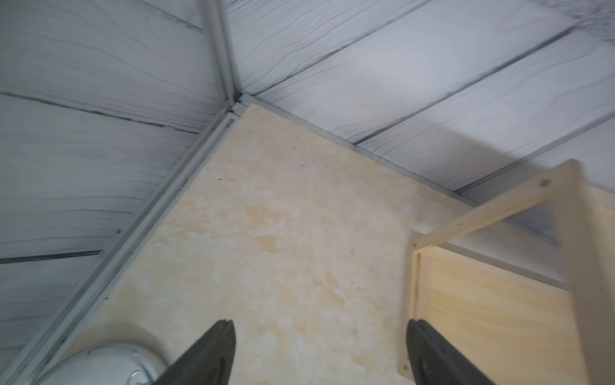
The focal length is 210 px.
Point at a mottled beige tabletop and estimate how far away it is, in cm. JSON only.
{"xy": [282, 233], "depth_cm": 33.7}
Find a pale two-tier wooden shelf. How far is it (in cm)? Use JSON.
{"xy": [482, 316], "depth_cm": 31.7}
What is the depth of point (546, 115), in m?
0.272
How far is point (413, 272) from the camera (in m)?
0.330
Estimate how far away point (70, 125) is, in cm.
24.0
